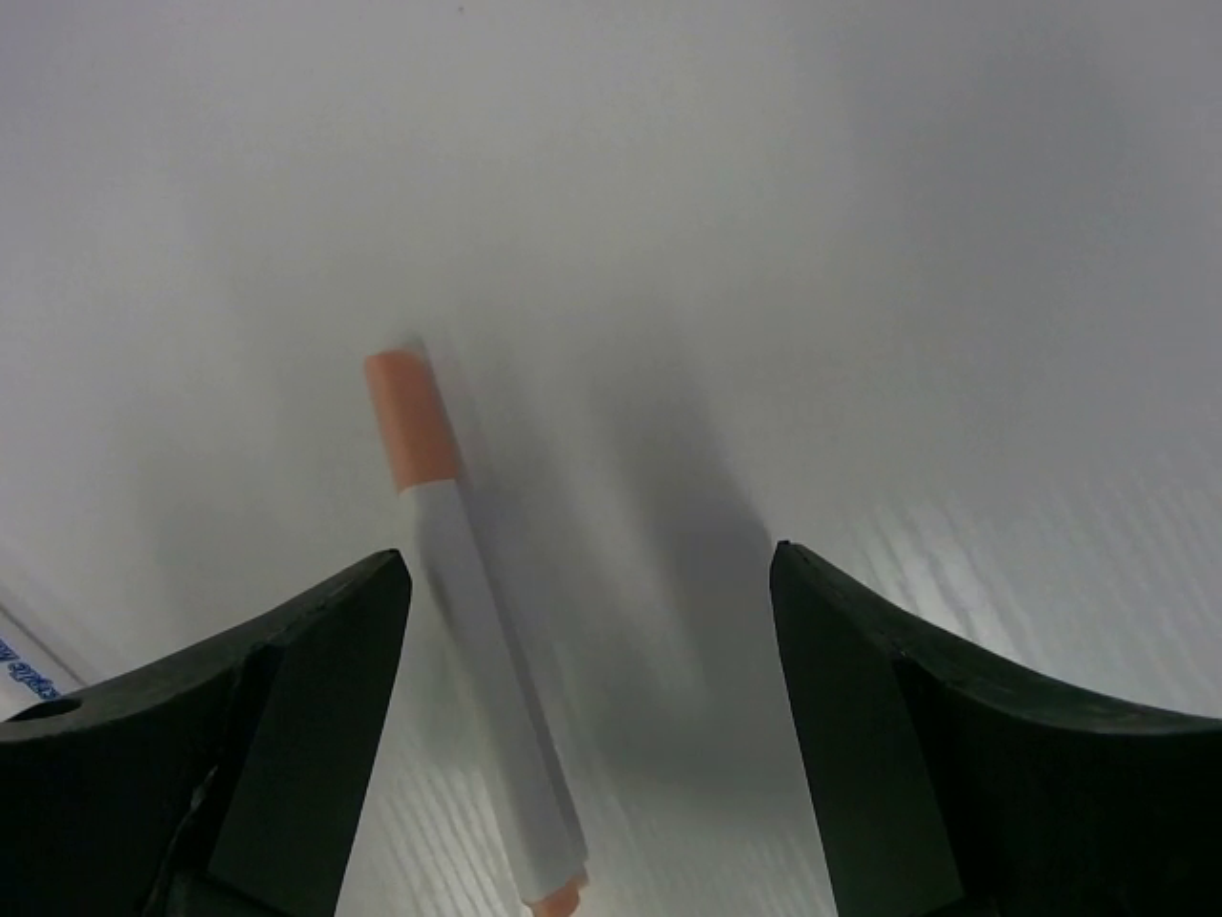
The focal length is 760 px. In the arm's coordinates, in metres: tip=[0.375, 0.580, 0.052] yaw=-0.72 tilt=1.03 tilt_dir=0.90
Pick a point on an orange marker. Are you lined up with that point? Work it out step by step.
Orange marker: at (531, 803)
Where the gripper would land, going straight down: (595, 562)
Gap right in the image ≈ -0.014 m
Gap up in the image ≈ -0.049 m
Image right, in the arm's axes = (cos(yaw), sin(yaw)) = (cos(-0.72), sin(-0.72)) = (0.752, -0.659)
Image up, in the arm's axes = (-sin(yaw), cos(yaw)) = (0.659, 0.752)
Move = gap right × image right + gap up × image up = -0.014 × (0.752, -0.659) + (-0.049) × (0.659, 0.752) = (-0.043, -0.028) m
Target = tip + move = (0.375, 0.580) + (-0.043, -0.028) = (0.332, 0.552) m
Length of the move = √((-0.043)² + (-0.028)²) = 0.051 m
Lined up (within 0.02 m)? 0.051 ≥ 0.02, so no
